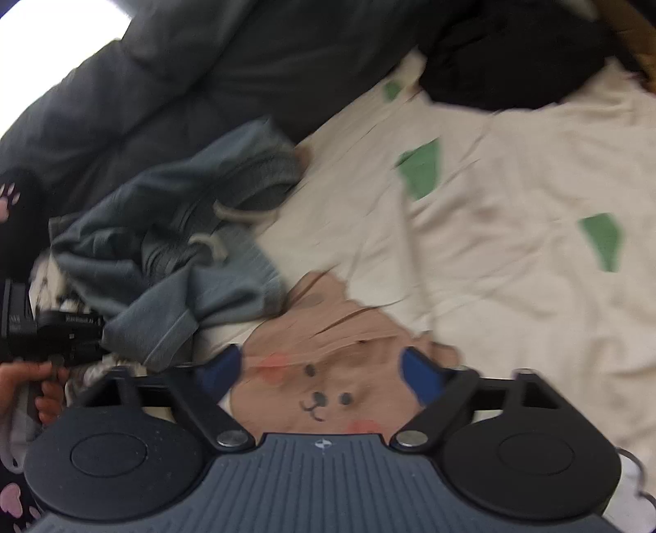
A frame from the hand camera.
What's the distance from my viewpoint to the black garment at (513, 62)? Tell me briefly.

About 232 millimeters.

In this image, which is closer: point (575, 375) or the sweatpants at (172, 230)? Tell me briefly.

Point (575, 375) is the nearer one.

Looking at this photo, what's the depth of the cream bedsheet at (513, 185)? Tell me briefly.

It's roughly 230 millimeters from the lens.

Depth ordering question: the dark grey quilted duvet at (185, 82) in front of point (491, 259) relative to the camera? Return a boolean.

false

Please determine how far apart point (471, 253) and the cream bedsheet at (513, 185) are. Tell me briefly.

Around 82 millimeters.

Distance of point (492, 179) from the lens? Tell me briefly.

Looks like 243 millimeters.

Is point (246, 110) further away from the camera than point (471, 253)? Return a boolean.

true

